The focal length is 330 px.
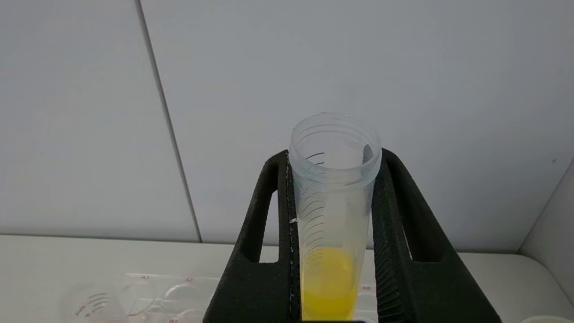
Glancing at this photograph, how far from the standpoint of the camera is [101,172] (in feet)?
1.19

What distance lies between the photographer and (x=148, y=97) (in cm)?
30.8

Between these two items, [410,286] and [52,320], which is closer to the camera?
[410,286]

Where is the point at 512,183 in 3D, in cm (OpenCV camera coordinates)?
(23.9, 2.3, 33.7)

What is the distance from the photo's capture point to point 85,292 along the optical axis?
0.35 meters

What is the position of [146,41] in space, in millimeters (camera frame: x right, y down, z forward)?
(-114, -98, 280)

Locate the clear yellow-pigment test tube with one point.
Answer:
(331, 226)

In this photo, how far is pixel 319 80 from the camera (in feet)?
0.95

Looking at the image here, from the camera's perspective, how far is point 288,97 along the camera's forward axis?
0.983 ft

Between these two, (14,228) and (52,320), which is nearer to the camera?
(52,320)

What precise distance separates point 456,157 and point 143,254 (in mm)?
361

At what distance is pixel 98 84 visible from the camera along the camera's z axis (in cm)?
30.5

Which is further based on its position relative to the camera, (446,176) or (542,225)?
(542,225)

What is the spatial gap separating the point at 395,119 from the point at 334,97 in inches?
2.40

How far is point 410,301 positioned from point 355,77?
0.24 m

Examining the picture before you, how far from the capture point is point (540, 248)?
361mm

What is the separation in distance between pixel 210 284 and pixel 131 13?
10.17 inches

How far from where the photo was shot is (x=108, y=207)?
39.3 centimetres
